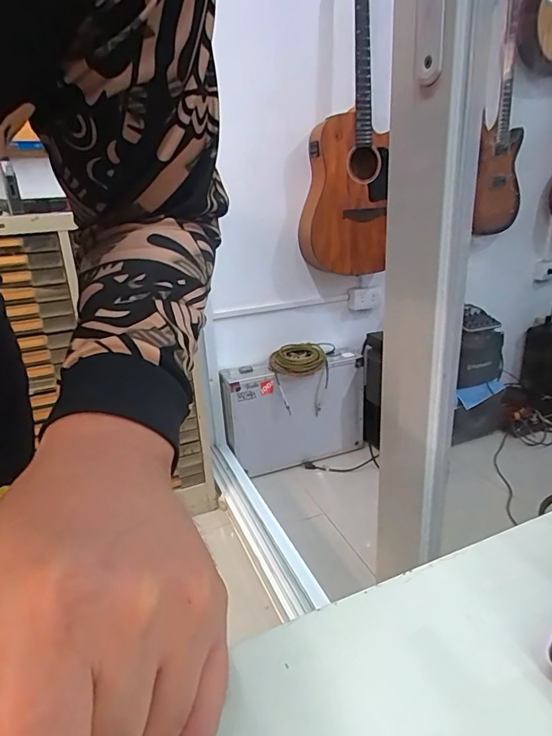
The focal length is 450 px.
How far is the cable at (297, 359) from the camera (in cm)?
159.9
